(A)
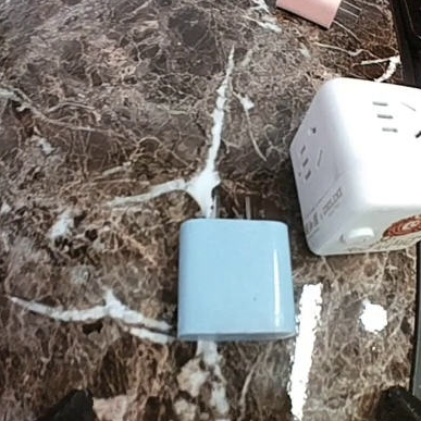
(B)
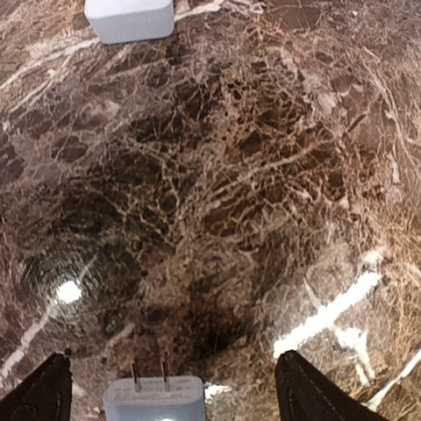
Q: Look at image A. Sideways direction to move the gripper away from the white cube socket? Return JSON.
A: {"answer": "left"}
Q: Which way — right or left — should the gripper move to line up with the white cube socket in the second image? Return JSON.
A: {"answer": "left"}
